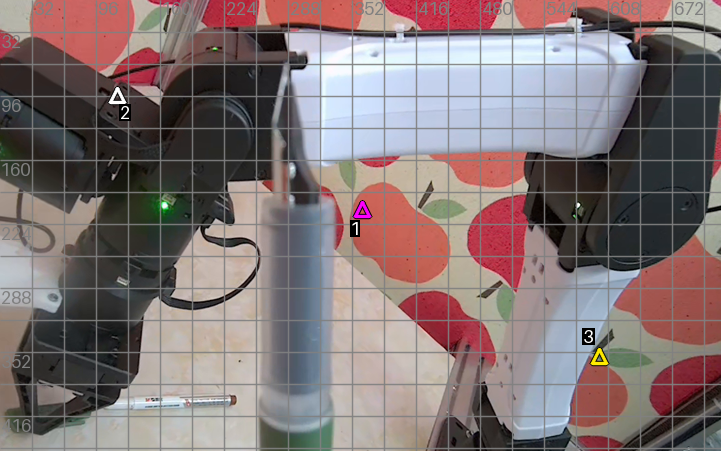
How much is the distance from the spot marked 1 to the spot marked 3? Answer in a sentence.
That's roughly 432 millimeters.
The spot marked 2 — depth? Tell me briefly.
Somewhere near 235 millimeters.
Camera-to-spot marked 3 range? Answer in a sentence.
That's 770 millimeters.
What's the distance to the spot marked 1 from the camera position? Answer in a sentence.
Its depth is about 830 millimeters.
